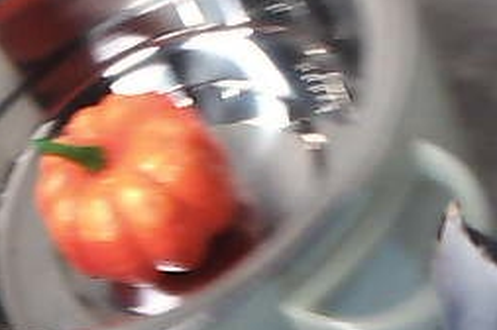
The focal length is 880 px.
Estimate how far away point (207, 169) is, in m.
0.345
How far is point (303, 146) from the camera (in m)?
0.413
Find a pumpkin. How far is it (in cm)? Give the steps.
Pixel: (136, 185)
Edge pixels: (52, 238), (218, 145)
Apparent size = √((218 - 52)² + (238 - 145)²) = 190 px
Physical size ≈ 7.6 cm
Distance = focal length · physical size / apparent size = 880 · 7.6 / 190 = 35.2 cm
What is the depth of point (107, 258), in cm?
34.3
